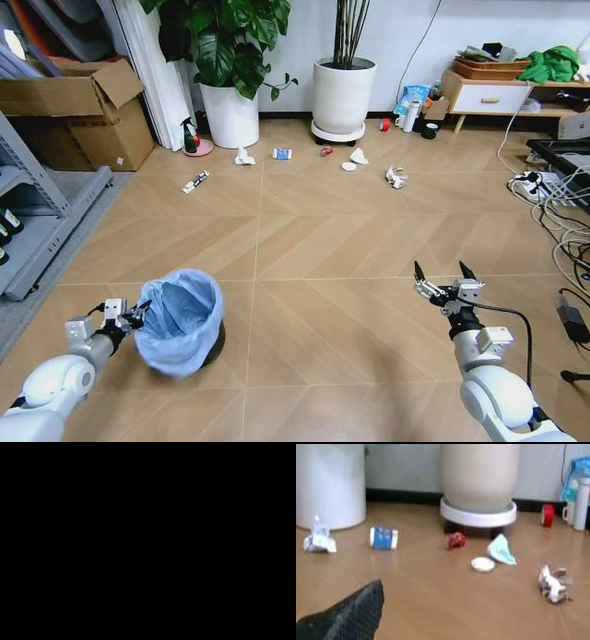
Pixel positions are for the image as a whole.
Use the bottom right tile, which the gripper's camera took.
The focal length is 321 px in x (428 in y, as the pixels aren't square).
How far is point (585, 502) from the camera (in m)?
1.731
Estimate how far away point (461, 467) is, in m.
1.423
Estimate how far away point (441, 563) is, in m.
1.288
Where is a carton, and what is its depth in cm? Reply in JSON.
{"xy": [381, 536], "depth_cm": 134.5}
